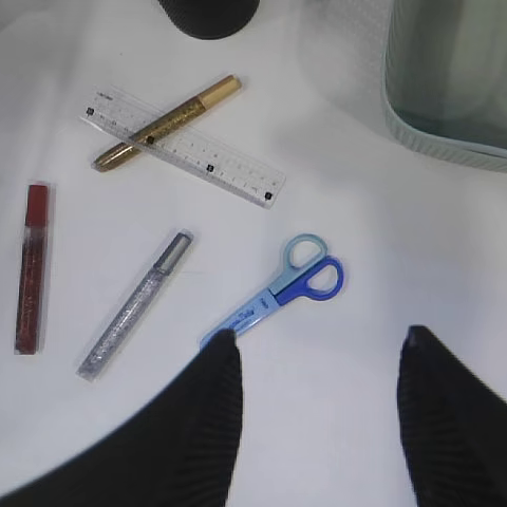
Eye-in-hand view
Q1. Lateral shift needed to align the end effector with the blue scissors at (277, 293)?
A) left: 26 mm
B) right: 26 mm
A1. A

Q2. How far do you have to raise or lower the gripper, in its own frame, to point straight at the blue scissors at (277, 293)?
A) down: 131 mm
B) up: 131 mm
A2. A

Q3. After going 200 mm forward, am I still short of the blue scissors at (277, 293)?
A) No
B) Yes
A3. B

